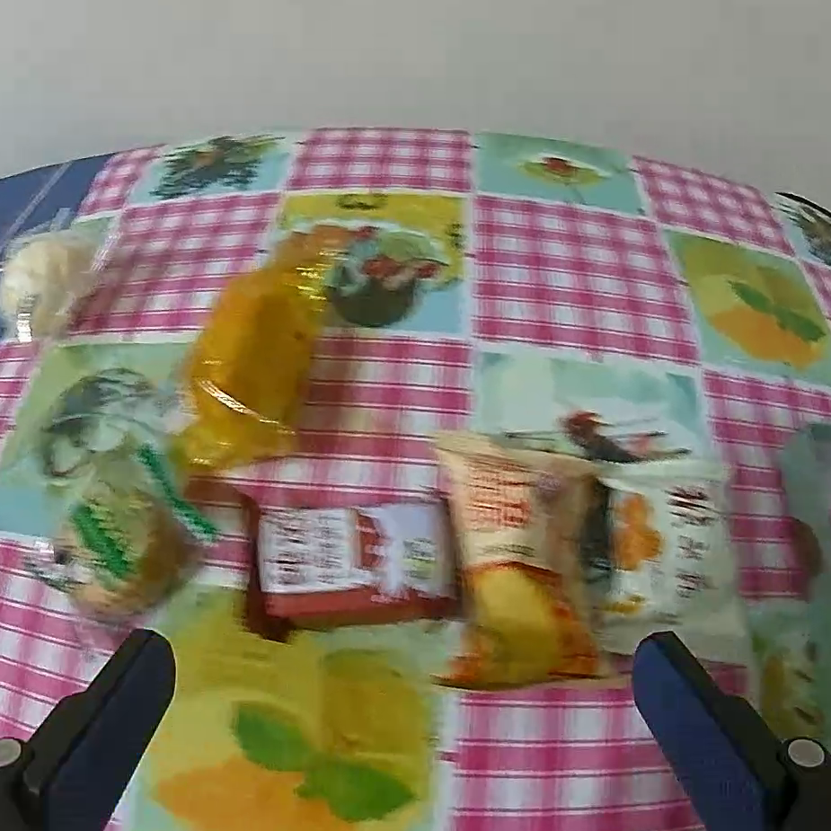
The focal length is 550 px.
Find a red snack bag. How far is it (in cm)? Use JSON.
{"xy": [330, 565], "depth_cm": 18.5}
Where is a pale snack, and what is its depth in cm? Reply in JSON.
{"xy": [519, 504], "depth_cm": 17.6}
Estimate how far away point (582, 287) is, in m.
0.274
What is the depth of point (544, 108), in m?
0.328
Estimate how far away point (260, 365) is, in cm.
20.8
